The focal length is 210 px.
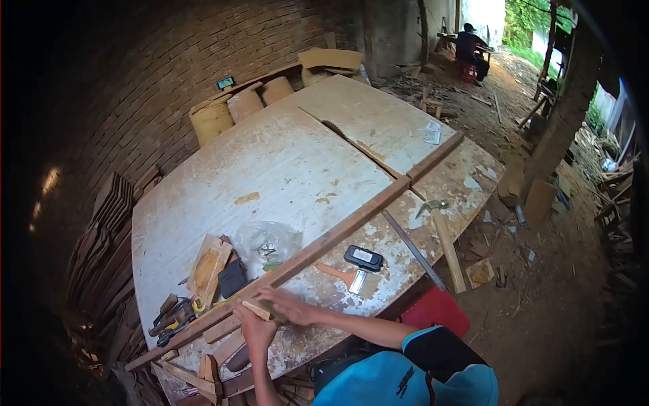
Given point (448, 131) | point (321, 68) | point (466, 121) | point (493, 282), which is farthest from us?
point (466, 121)

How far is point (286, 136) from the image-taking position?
957 millimetres

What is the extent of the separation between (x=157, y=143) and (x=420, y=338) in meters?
2.501

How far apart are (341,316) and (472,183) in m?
0.657

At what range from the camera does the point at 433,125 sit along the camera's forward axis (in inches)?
31.38

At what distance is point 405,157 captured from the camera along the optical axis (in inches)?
30.04

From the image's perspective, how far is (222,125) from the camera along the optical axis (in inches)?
65.87

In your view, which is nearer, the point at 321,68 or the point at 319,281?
the point at 319,281

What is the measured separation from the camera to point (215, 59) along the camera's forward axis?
1425 millimetres

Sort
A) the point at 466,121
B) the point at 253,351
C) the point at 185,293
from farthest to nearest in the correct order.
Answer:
the point at 466,121 → the point at 185,293 → the point at 253,351

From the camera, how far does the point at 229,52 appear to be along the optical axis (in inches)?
57.55

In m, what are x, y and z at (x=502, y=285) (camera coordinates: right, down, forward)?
(1.352, 0.591, 1.103)

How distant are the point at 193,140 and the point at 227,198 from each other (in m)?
1.631

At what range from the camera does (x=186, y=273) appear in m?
0.655

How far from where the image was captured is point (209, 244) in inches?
25.43

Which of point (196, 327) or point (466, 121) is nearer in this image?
point (196, 327)

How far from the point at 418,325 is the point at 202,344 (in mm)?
835

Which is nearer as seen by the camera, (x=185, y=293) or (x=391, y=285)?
(x=391, y=285)

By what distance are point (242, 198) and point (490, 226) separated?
1.780 metres

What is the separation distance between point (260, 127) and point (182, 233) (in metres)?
0.695

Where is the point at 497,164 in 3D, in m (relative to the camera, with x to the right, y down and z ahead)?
(0.747, -0.198, 0.676)

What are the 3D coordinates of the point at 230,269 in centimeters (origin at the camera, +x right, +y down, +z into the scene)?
(-30.7, 18.7, 57.8)

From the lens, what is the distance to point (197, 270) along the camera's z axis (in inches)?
23.91
